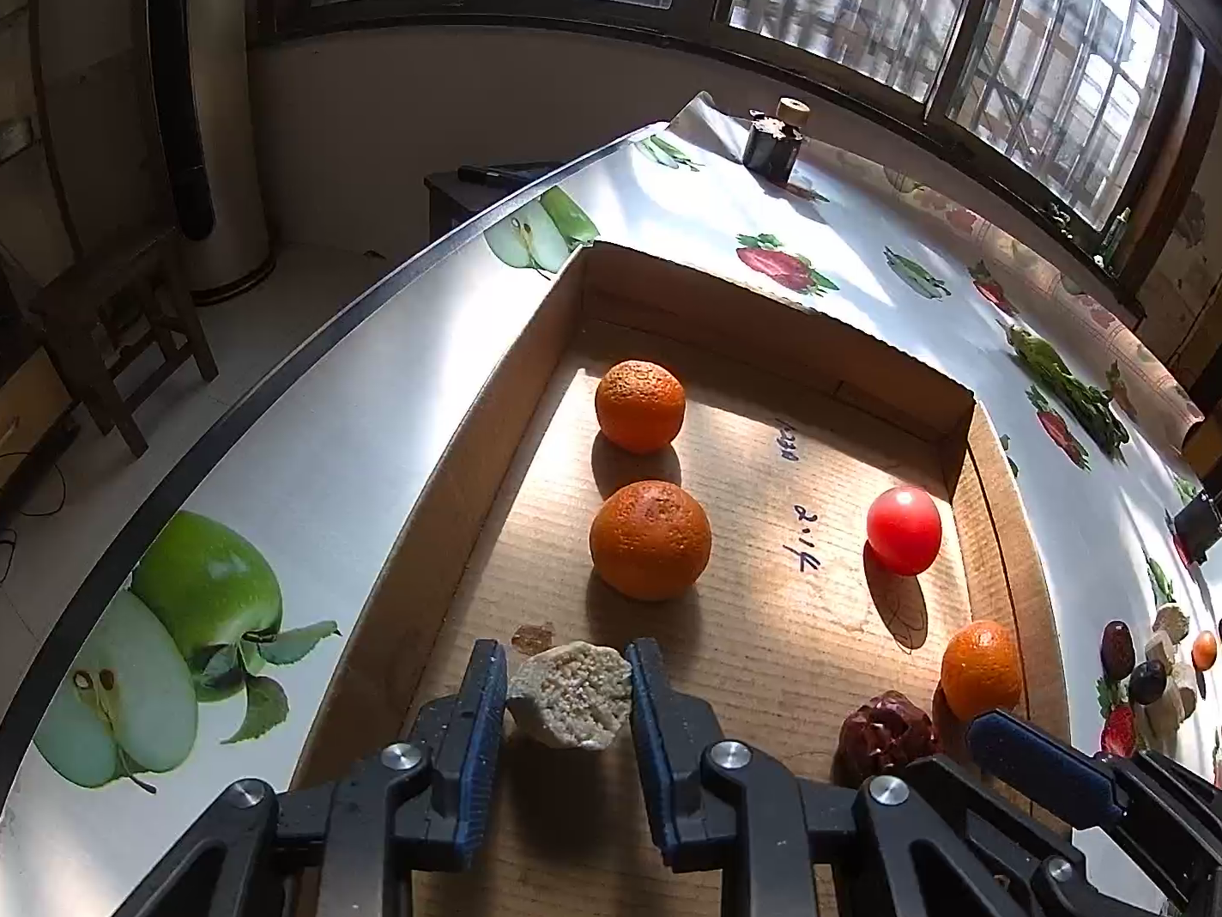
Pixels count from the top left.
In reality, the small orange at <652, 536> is 1.3 inches wide.
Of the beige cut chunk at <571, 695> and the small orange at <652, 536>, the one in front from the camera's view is the beige cut chunk.
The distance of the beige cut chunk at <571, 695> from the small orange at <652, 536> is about 1.9 inches.
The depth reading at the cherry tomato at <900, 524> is 6.1 inches.
